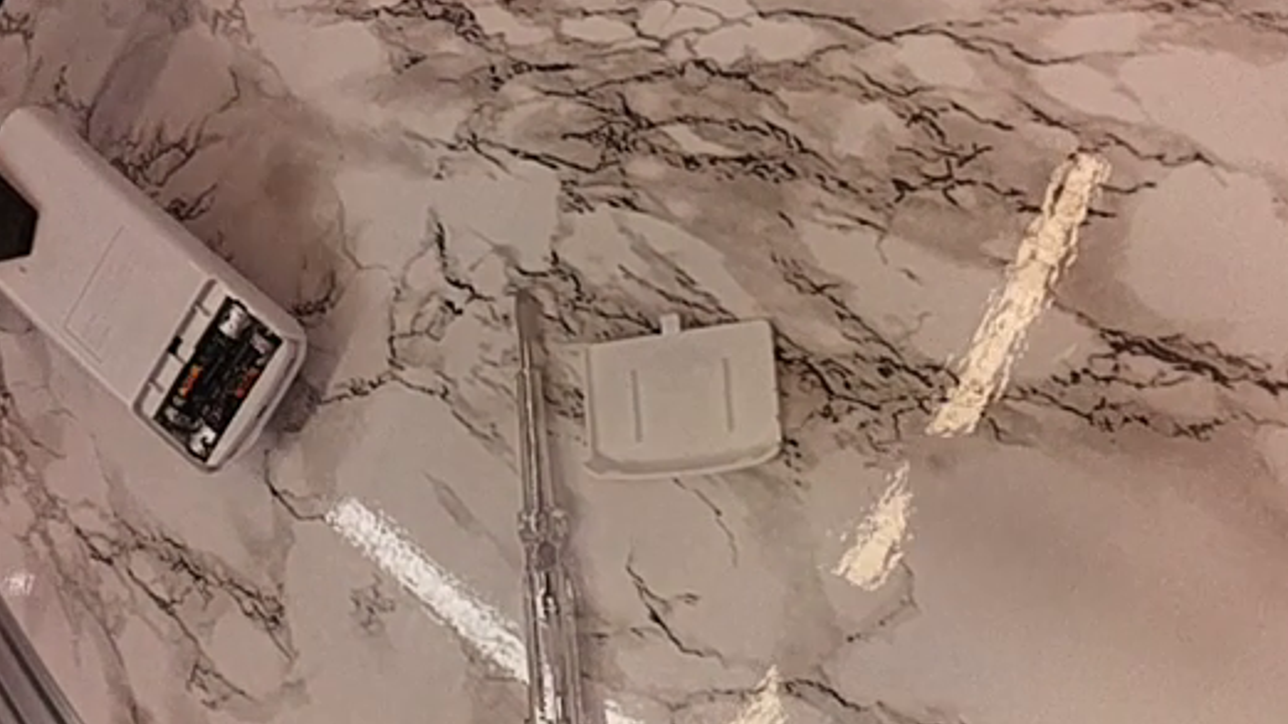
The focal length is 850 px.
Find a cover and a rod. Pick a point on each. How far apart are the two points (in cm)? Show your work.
Cover: at (683, 401), depth ≈ 20.7 cm
Rod: at (545, 552), depth ≈ 20.9 cm
Offset in the image plane ≈ 5.1 cm
Depth offset = 20.9 - 20.7 = 0.2 cm
Total distance = √(offset in the image plane² + depth offset²) = √(5.1² + 0.2²) = 5.1 cm
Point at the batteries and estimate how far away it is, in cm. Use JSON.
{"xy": [223, 379], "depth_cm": 22.1}
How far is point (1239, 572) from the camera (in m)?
0.155
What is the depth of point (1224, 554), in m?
0.157
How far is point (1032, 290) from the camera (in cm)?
18.1
